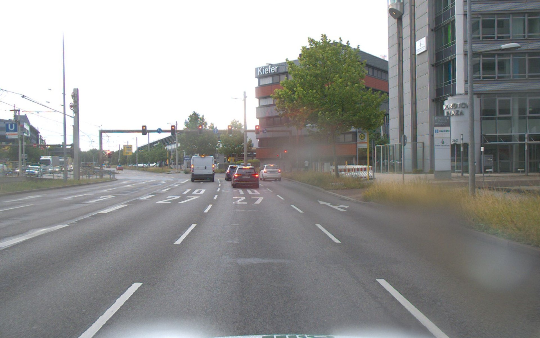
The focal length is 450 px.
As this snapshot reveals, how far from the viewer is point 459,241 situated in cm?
942

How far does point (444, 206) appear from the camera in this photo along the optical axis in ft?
43.4

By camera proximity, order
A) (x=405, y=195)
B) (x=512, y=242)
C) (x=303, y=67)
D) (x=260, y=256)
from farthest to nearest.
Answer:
(x=303, y=67) > (x=405, y=195) > (x=512, y=242) > (x=260, y=256)

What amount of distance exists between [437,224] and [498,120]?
3607cm

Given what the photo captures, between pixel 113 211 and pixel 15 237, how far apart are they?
5.55 meters

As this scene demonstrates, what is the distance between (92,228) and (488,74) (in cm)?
4015

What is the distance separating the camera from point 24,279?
20.0 ft

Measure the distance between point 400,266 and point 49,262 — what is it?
5540 mm

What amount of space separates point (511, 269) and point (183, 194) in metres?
18.9

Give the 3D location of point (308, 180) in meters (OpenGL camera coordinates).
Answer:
(2.69, -1.06, -35.27)

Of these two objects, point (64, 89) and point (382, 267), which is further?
point (64, 89)

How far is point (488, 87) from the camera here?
136 feet

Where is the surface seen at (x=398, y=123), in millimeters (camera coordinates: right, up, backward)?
(14226, 4640, -51897)

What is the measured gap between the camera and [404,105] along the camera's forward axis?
5018 cm

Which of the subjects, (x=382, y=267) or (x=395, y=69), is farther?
(x=395, y=69)

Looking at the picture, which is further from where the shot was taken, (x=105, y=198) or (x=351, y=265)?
(x=105, y=198)

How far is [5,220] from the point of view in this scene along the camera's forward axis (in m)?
12.5

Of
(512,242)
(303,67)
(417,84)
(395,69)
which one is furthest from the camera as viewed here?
(395,69)

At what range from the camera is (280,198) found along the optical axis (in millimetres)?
21757

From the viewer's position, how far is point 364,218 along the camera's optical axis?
13423 millimetres

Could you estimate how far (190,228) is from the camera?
1098 cm

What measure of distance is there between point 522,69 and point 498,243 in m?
44.5

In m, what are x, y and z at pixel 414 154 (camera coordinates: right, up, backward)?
(15.09, 1.21, -48.82)
